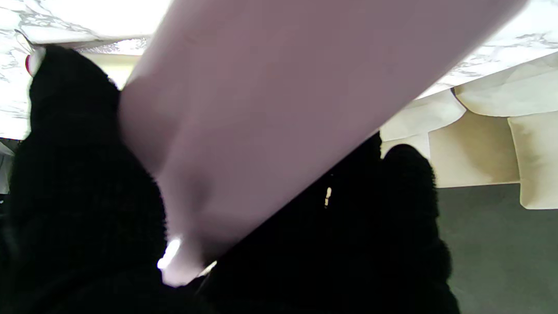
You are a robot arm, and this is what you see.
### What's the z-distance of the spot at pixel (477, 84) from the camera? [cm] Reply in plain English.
Seen from the camera, the spot at pixel (477, 84) lies at a depth of 48.3 cm.

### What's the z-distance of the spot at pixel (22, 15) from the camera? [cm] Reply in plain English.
Seen from the camera, the spot at pixel (22, 15) lies at a depth of 27.0 cm.

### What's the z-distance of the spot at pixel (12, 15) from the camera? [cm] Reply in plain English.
Seen from the camera, the spot at pixel (12, 15) lies at a depth of 27.1 cm.

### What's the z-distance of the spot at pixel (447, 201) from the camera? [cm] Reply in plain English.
Seen from the camera, the spot at pixel (447, 201) lies at a depth of 50.6 cm.

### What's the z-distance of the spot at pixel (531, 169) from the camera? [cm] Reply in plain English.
Seen from the camera, the spot at pixel (531, 169) lies at a depth of 42.8 cm.

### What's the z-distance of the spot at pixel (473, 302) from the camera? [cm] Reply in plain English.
Seen from the camera, the spot at pixel (473, 302) lies at a depth of 45.0 cm.

